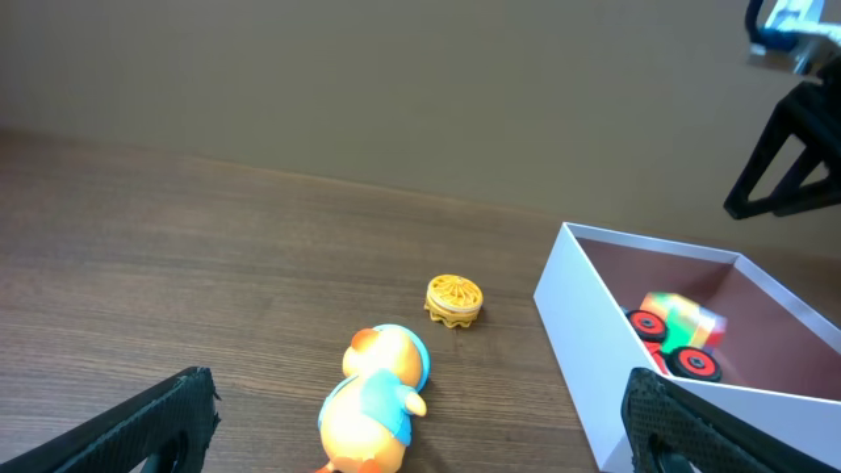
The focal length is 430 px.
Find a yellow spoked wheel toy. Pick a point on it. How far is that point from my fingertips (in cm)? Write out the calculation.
Where the fingertips would meet: at (416, 388), depth ≈ 9.5 cm
Yellow spoked wheel toy: at (454, 294), depth ≈ 38.4 cm
Ahead = object depth − fingertip depth = 38.4 − 9.5 = 28.9 cm
Right of the fingertips ≈ 3.1 cm
Down from the fingertips ≈ 1.8 cm
Distance = √(ahead² + right² + down²) = √(28.9² + 3.1² + 1.8²) = 29.1 cm
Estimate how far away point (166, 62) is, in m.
0.535
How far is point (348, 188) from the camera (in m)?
0.596
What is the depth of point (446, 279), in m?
0.400
